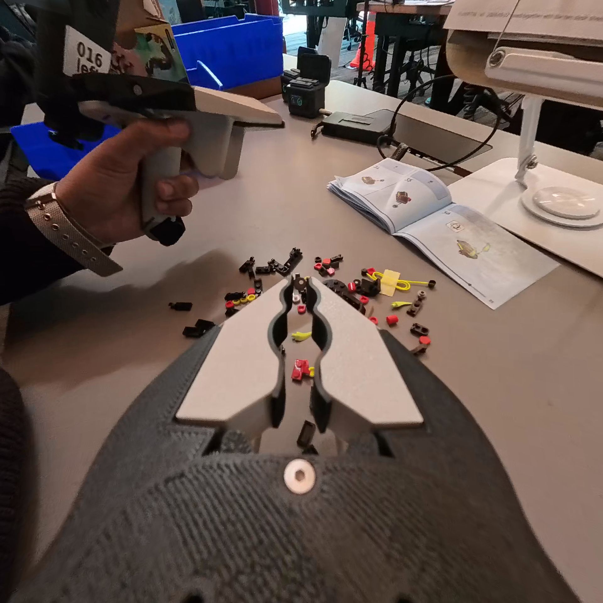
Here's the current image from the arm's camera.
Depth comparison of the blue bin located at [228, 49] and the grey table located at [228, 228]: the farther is the blue bin.
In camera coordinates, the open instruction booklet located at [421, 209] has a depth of 0.313 metres.
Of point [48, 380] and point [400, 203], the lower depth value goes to point [48, 380].
